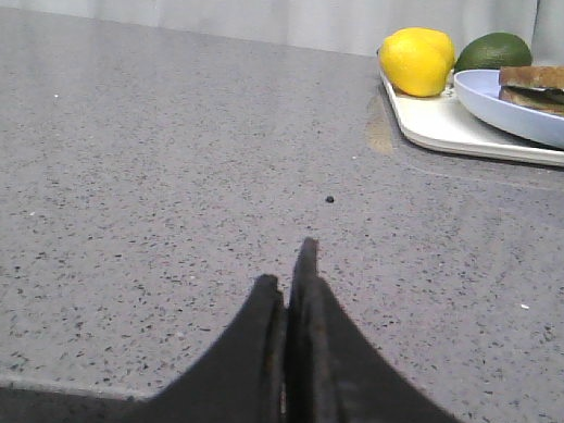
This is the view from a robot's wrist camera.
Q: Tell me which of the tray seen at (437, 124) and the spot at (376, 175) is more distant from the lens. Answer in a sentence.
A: Seen from the camera, of the tray seen at (437, 124) and the spot at (376, 175) the further one is the tray seen at (437, 124).
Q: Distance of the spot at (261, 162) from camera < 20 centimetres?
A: no
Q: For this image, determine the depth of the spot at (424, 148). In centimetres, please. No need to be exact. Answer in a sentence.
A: Measured from the camera, the spot at (424, 148) is 44 centimetres away.
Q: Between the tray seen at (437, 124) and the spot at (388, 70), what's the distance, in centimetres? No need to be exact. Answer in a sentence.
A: The 3D distance between the tray seen at (437, 124) and the spot at (388, 70) comes to 9 centimetres.
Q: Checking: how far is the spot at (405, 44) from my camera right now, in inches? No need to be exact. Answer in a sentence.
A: In this image, the depth of the spot at (405, 44) is roughly 21 inches.
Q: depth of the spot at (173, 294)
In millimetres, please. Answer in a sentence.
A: Measured from the camera, the spot at (173, 294) is 239 millimetres away.
